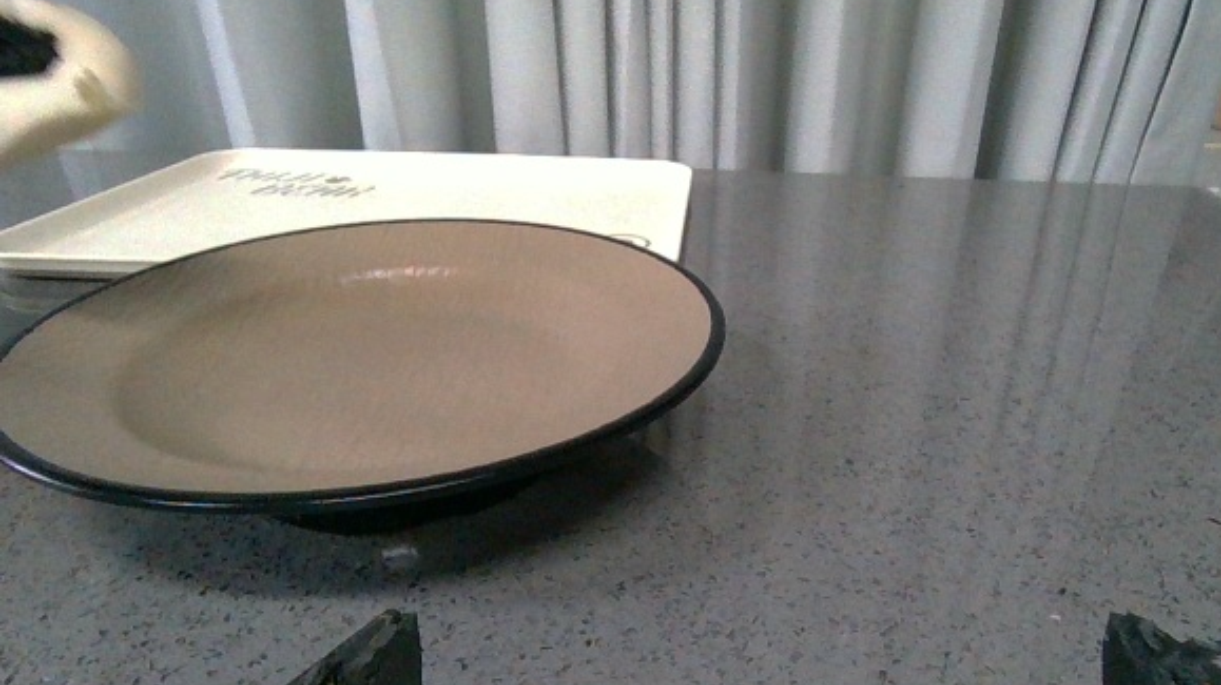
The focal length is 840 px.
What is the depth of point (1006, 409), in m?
0.339
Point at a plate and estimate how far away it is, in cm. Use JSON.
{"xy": [361, 344], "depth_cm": 32.5}
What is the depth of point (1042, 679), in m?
0.209
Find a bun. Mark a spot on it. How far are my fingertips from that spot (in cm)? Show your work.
Where the fingertips would meet: at (741, 637), depth: about 10.0 cm
Bun: at (53, 70), depth: about 27.8 cm
Forward = object depth - fingertip depth = 27.8 - 10.0 = 17.8 cm
Right of the fingertips: about -21.6 cm
Down from the fingertips: about -14.9 cm
Distance = sqrt(forward^2 + right^2 + down^2) = sqrt(17.8^2 + (-21.6)^2 + (-14.9)^2) = 31.7 cm
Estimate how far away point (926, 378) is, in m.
0.363
